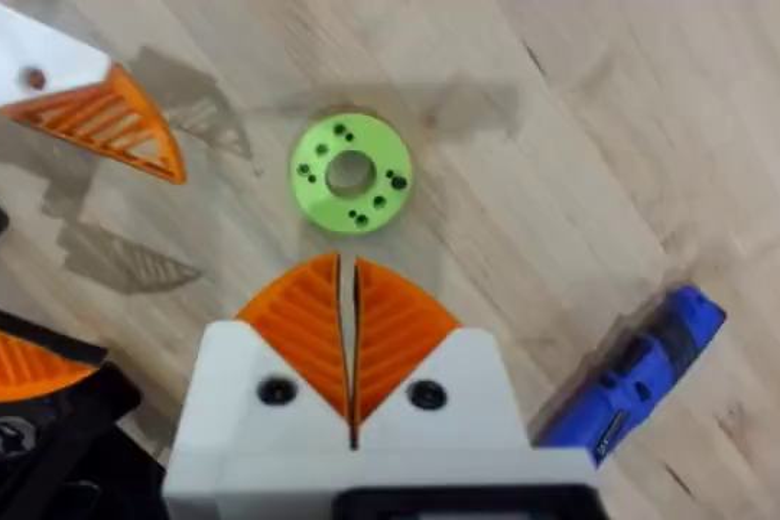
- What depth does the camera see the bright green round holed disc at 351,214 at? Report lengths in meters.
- 0.397m
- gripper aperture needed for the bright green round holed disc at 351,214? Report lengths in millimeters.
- 87mm
